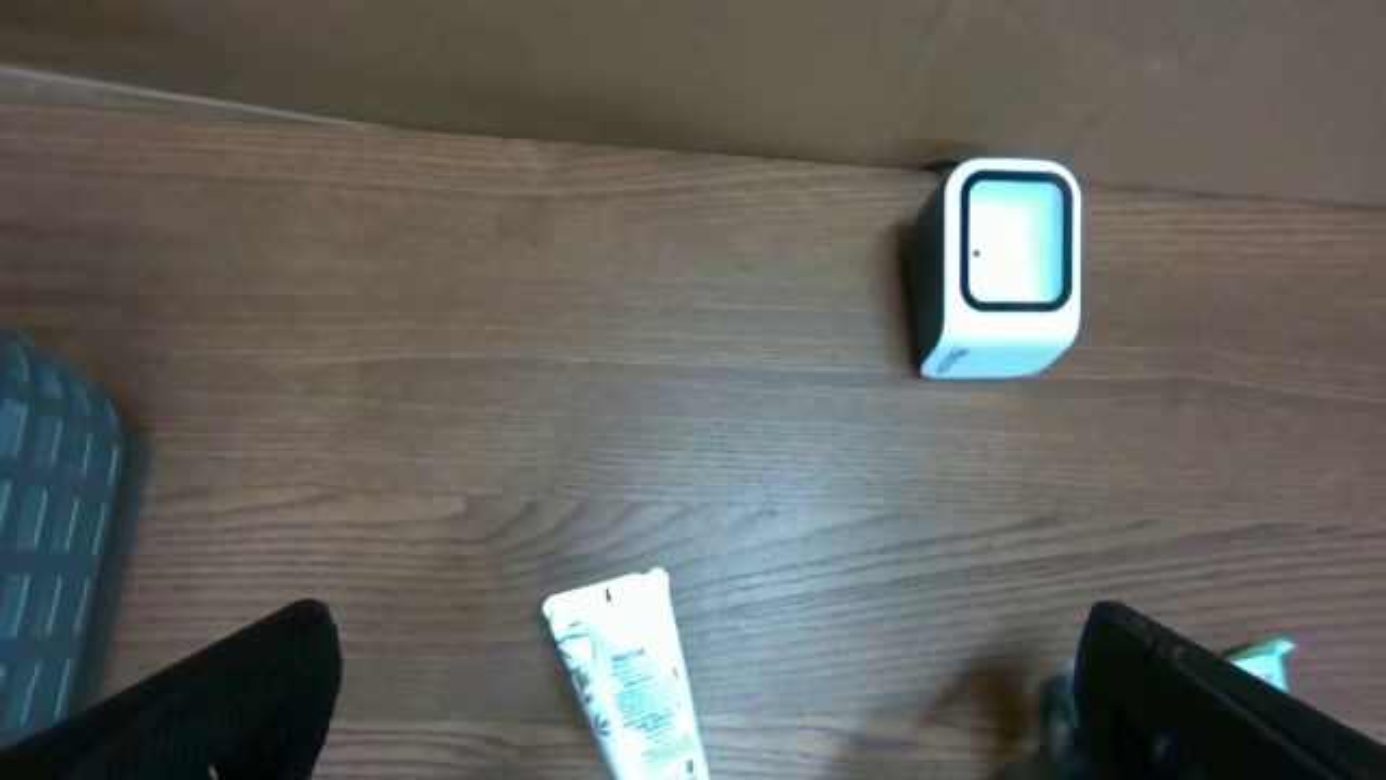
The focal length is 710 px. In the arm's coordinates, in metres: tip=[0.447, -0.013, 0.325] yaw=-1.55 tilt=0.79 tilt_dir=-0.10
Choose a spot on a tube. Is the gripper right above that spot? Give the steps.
Tube: at (613, 627)
Spot straight below the gripper: (623, 632)
Error right in the picture ≈ -0.006 m
Error up in the picture ≈ 0.002 m
Picture right, in the arm's axes = (cos(yaw), sin(yaw)) = (cos(-1.55), sin(-1.55)) = (0.021, -1.000)
Picture up, in the arm's axes = (-sin(yaw), cos(yaw)) = (1.000, 0.021)
Move = error right × picture right + error up × picture up = -0.006 × (0.021, -1.000) + 0.002 × (1.000, 0.021) = (0.002, 0.006) m
Target = tip + move = (0.447, -0.013) + (0.002, 0.006) = (0.449, -0.007) m
Length of the move = √(0.002² + 0.006²) = 0.006 m
Lined up (within 0.02 m)? 0.006 < 0.02, so yes
